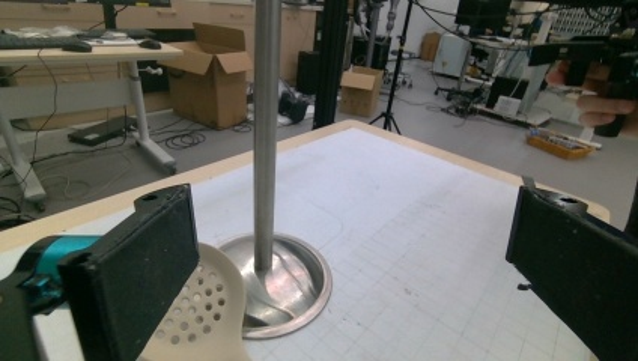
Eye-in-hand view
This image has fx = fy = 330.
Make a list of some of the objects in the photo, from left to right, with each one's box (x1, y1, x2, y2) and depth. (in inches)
- white desk: [0, 44, 182, 206], 60.1 in
- white desk: [0, 122, 590, 361], 17.3 in
- black keyboard: [0, 33, 81, 50], 49.1 in
- black computer mouse: [62, 42, 92, 53], 50.3 in
- black keyboard: [78, 29, 155, 39], 59.0 in
- black computer mouse: [138, 39, 161, 50], 58.9 in
- beige perforated spoon: [140, 244, 250, 361], 11.3 in
- cardboard box: [158, 23, 253, 129], 87.8 in
- metal rod: [254, 0, 281, 272], 10.4 in
- cardboard box: [340, 66, 384, 117], 112.0 in
- black tripod: [370, 0, 412, 134], 75.8 in
- cardboard box: [420, 32, 441, 62], 200.5 in
- orange tray: [527, 135, 594, 159], 101.8 in

